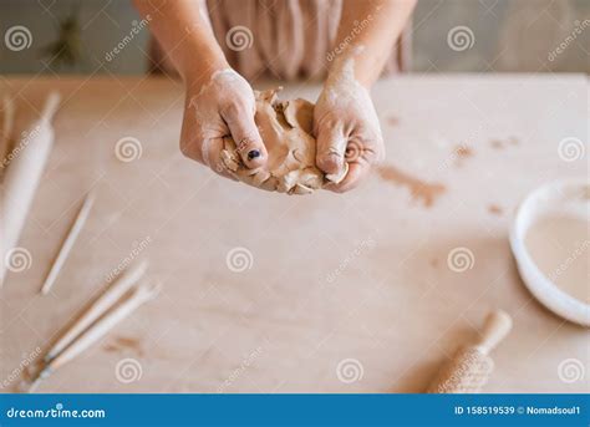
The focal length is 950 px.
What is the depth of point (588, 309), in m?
0.967
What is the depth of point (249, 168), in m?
0.908
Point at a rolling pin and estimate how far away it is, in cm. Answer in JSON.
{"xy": [473, 360], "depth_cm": 95.9}
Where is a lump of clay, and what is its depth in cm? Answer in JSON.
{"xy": [281, 148], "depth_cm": 92.5}
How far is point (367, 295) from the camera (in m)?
1.026
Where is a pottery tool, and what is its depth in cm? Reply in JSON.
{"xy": [97, 330], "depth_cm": 99.4}
